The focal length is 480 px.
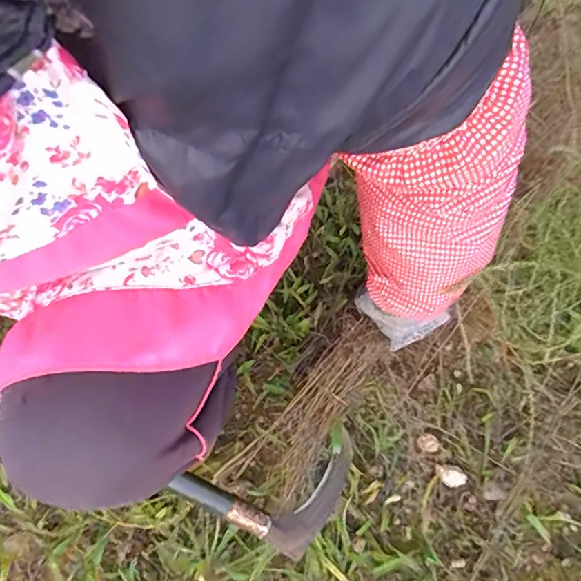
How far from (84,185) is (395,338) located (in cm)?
40.6

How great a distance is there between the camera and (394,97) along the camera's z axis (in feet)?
0.566

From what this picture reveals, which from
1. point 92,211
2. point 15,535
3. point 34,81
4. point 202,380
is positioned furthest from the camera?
point 15,535

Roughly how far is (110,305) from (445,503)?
50.9 centimetres

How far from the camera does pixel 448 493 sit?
613 millimetres

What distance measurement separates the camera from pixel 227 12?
4.86 inches

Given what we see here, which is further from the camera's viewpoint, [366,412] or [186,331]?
[366,412]

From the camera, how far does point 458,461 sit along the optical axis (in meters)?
0.627

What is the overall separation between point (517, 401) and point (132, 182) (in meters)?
0.604

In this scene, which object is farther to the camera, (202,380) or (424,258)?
(424,258)

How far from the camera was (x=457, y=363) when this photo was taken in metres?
0.676

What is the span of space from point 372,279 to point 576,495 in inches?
16.62

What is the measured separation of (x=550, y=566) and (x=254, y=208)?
61.4 cm

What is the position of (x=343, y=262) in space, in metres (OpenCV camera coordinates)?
(0.074, -0.039, 0.670)

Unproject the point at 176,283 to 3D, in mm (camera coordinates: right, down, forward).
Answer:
(-71, -4, 302)

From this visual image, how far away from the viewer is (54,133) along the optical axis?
0.161m

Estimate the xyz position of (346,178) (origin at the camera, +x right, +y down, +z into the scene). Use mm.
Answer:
(86, -174, 748)

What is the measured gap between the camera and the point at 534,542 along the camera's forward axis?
1.915 ft

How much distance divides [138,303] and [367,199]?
0.634 ft

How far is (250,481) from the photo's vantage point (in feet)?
2.166

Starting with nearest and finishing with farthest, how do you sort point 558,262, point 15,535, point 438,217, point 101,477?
point 101,477 → point 438,217 → point 558,262 → point 15,535

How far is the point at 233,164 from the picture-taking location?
17.0 cm

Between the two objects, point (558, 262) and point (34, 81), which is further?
point (558, 262)
